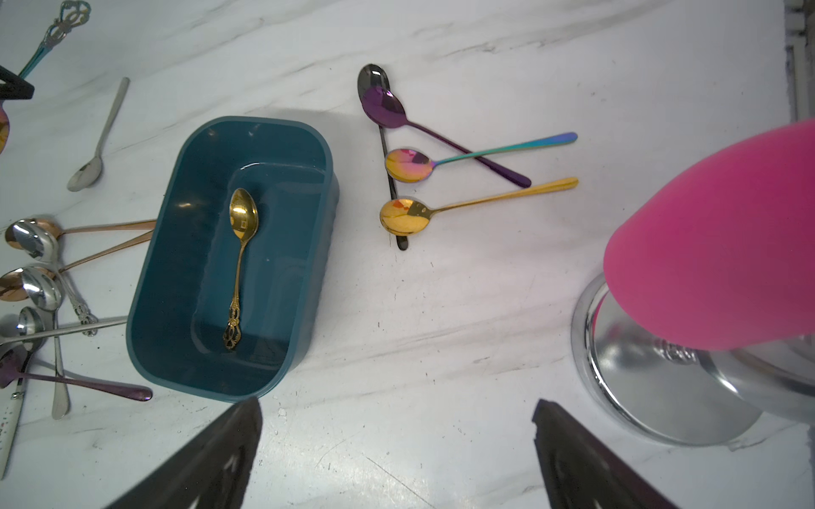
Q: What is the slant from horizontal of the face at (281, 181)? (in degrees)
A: 2
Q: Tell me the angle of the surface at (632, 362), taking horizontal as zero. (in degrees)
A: 3
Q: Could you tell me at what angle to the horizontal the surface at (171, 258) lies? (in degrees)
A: 79
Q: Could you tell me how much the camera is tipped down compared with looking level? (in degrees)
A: 77
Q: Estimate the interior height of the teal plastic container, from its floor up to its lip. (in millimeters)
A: 61
